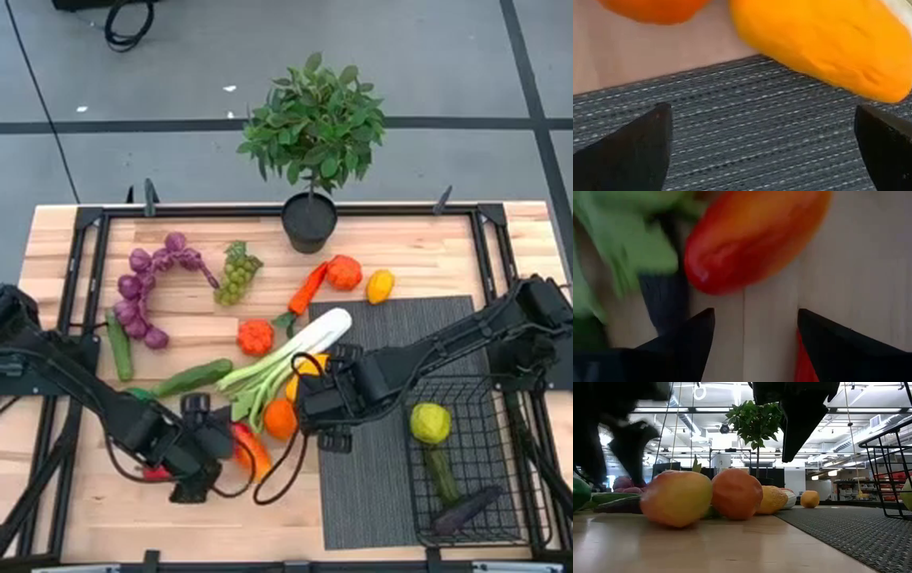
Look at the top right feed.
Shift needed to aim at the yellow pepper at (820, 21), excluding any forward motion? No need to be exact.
right 30 millimetres; up 19 millimetres
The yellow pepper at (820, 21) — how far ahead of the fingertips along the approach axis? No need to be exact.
59 millimetres
